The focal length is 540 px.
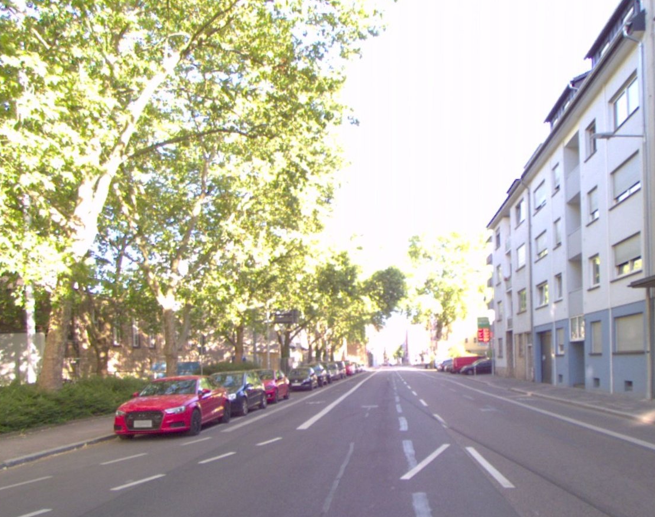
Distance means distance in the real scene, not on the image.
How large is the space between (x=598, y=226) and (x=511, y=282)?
16444mm

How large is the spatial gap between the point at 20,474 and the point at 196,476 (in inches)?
138

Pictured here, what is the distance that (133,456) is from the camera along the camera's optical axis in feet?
34.6

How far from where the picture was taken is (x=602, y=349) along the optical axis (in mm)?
20756

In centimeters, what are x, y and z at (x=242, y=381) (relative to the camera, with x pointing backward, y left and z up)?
(-1863, 285, -436)

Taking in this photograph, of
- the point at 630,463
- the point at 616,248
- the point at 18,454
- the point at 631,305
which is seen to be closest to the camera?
the point at 630,463

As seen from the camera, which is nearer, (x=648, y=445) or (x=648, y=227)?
(x=648, y=445)

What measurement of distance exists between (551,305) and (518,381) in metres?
7.38

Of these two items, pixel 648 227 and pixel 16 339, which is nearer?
pixel 648 227

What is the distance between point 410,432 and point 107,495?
6.80 metres

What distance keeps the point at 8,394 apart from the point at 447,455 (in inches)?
472

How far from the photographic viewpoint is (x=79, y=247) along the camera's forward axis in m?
16.1

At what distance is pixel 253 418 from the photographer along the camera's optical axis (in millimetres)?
16909

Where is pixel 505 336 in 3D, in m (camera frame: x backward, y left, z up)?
(-39.08, -13.66, -5.93)

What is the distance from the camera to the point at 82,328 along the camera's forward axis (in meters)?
44.1

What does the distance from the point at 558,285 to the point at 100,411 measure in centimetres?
2195

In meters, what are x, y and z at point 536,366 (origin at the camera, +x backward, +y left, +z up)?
(-30.42, -12.66, -6.45)

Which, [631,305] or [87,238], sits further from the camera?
[631,305]

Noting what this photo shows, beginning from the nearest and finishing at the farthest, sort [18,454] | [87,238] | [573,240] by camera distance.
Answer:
[18,454] → [87,238] → [573,240]

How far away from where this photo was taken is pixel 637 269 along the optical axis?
59.8 ft

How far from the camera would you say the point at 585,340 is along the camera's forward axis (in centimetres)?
2282

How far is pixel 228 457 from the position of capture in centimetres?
967

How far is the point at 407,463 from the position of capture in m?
8.21
